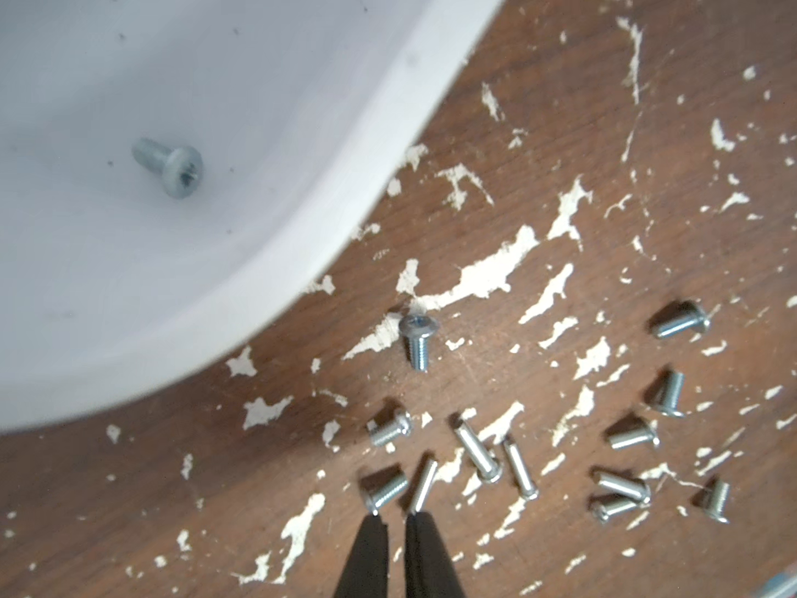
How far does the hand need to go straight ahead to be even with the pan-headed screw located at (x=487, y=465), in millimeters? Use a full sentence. The axial distance from the jaws to the pan-headed screw located at (x=487, y=465) is 29 millimeters.
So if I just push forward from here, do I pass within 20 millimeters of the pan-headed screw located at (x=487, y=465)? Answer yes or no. No
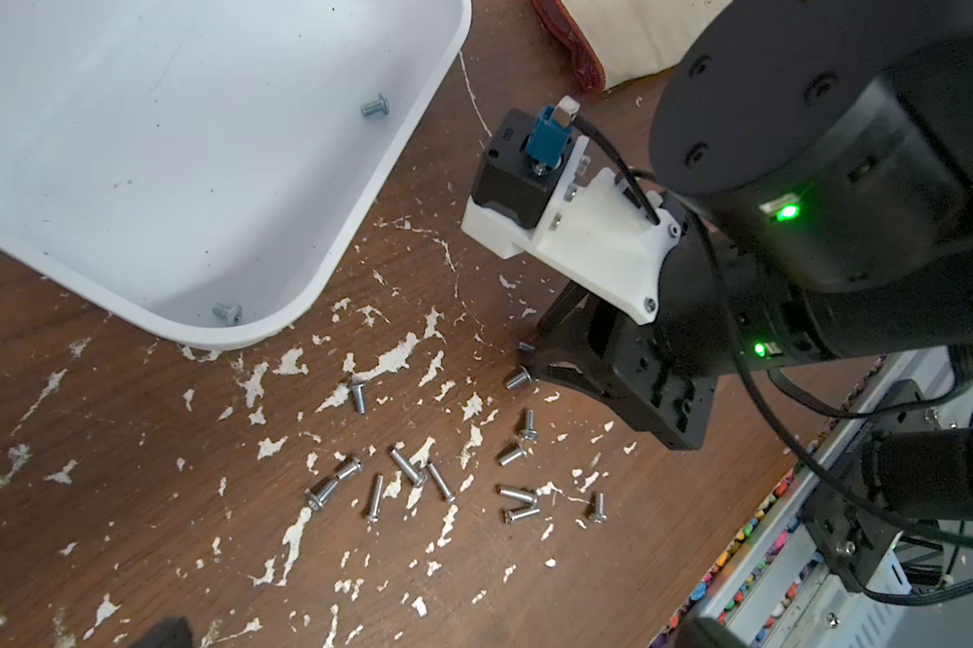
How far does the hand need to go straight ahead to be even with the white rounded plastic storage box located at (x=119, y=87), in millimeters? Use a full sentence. The axial distance from the jaws to the white rounded plastic storage box located at (x=119, y=87) is 215 millimeters.
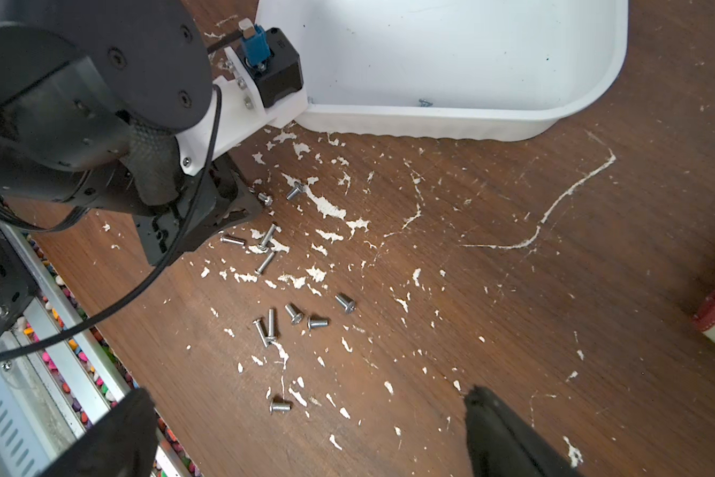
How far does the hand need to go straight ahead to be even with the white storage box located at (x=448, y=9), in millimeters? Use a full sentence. The axial distance from the jaws to the white storage box located at (x=448, y=9) is 288 millimeters.
